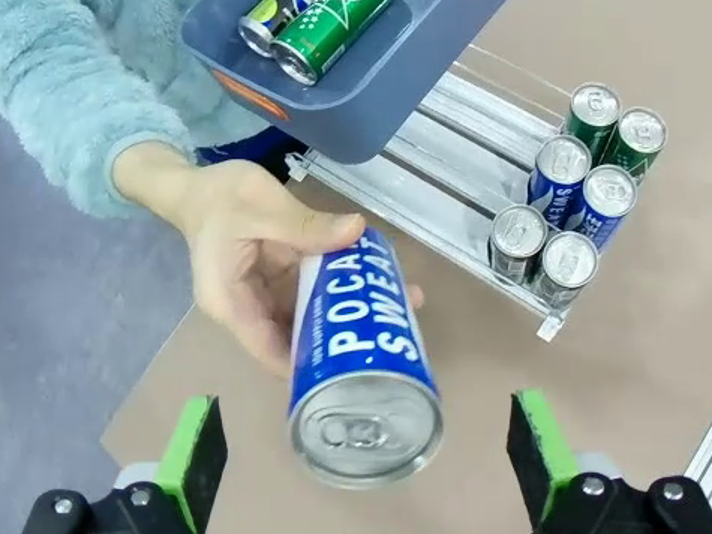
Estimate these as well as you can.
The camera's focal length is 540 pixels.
closer to viewer the green can @ [336, 3] vs point [489, 170]: green can @ [336, 3]
the black can @ [288, 3] z-depth (millimeters): 434
point [478, 335] distance from viewpoint (millimeters): 584
the bin @ [366, 96] distance from point [708, 17] (millimeters): 633
depth reading for the bin @ [366, 96] (millimeters): 363
